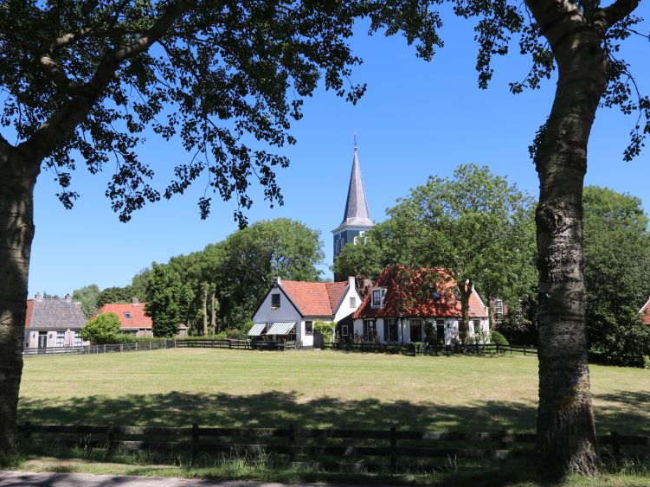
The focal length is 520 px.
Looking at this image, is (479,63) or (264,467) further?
(479,63)

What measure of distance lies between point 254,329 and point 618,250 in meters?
38.8

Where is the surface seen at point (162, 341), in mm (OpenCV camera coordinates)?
(-18977, 11405, 59799)

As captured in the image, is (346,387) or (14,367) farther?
(346,387)

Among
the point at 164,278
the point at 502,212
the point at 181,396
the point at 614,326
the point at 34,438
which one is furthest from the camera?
the point at 164,278

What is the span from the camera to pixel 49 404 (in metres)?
17.7

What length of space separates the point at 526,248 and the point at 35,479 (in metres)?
40.5

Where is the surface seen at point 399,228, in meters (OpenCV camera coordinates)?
(6.49, -1.28, 45.11)

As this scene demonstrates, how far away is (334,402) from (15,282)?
10.9m

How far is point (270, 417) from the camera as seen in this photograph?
14.7 m

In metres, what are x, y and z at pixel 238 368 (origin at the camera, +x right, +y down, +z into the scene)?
(-5.27, 7.58, 31.27)

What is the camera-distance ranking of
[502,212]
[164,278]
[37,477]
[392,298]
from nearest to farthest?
[37,477] → [502,212] → [392,298] → [164,278]

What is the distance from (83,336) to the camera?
57.9 meters

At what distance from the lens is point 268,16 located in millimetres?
11581

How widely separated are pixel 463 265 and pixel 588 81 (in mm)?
34718

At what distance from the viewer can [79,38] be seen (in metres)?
11.7

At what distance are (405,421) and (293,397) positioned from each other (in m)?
5.69

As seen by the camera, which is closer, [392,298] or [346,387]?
[346,387]

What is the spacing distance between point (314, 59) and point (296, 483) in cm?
983

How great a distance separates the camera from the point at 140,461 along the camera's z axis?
31.9ft

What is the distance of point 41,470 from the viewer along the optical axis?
8.86 metres

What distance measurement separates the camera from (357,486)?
26.9 feet

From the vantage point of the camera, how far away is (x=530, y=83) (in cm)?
1420
